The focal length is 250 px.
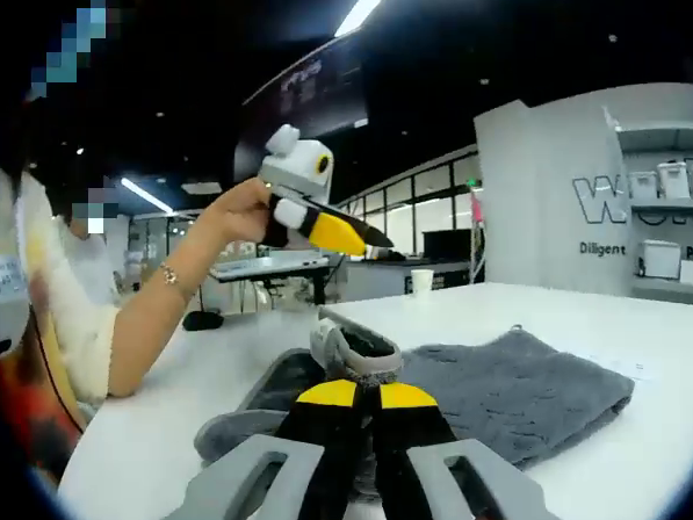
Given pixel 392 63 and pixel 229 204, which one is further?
pixel 392 63

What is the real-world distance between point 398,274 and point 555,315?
6.051 ft

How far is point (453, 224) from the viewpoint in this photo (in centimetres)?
373.2

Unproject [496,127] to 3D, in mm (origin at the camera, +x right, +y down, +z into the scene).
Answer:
(1722, -1583, 2179)

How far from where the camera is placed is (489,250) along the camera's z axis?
241.6 cm

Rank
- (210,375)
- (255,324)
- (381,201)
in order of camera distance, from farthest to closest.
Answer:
(381,201)
(255,324)
(210,375)

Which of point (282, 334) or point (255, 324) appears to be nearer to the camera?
point (282, 334)

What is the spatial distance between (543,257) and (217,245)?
267.5 centimetres

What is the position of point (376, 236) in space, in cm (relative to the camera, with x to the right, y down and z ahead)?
(4.3, -3.4, 35.2)

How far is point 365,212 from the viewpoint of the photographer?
5987 millimetres

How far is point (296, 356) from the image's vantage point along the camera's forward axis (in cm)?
30.3

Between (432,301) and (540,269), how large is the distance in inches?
82.86

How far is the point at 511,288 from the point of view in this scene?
2.601ft

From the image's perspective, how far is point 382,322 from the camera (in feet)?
1.660

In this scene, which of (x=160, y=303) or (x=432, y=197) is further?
(x=432, y=197)

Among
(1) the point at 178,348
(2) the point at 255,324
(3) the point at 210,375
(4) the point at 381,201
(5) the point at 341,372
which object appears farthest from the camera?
(4) the point at 381,201

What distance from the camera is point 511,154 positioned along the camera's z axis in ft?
6.861

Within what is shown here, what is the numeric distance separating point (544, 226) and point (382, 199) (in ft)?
12.712

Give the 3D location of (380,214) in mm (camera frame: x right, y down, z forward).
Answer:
(768, -1056, 5556)

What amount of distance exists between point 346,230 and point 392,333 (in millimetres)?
294

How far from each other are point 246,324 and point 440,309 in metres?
0.473

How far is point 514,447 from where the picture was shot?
0.108 metres

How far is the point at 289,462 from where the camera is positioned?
0.052m
